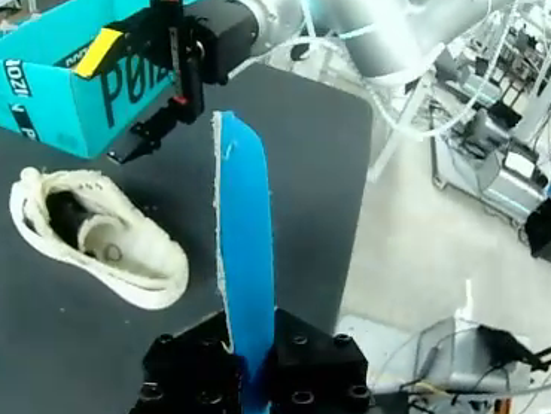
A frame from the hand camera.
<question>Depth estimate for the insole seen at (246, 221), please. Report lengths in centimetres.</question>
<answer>8.3 centimetres.</answer>
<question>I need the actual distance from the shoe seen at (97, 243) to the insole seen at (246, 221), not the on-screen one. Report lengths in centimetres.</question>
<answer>29.7 centimetres.</answer>
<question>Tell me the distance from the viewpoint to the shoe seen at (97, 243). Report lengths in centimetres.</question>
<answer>30.9 centimetres.</answer>
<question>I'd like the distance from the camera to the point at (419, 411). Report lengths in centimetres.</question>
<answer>77.1 centimetres.</answer>
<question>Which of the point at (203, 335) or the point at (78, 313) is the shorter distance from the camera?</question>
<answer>The point at (203, 335).</answer>
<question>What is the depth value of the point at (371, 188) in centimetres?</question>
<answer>162.6 centimetres.</answer>
